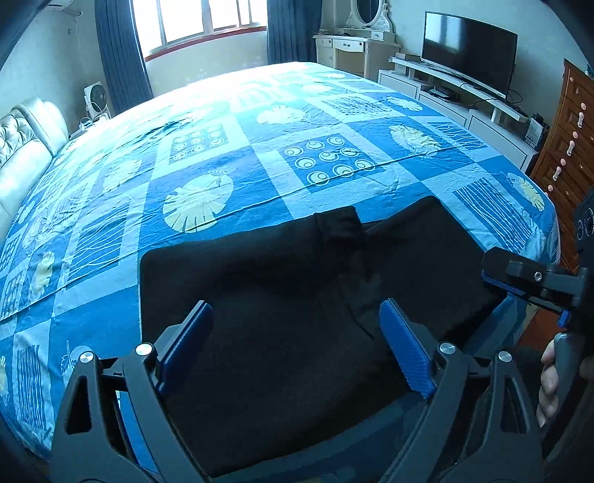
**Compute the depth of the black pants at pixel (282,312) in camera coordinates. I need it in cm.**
approximately 17 centimetres

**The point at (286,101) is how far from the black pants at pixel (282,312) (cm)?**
approximately 65 centimetres

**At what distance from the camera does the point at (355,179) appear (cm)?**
approximately 34 centimetres

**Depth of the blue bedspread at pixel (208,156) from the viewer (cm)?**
approximately 42 centimetres

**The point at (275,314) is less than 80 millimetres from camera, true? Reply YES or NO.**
NO

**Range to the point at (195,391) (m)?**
approximately 0.13 metres

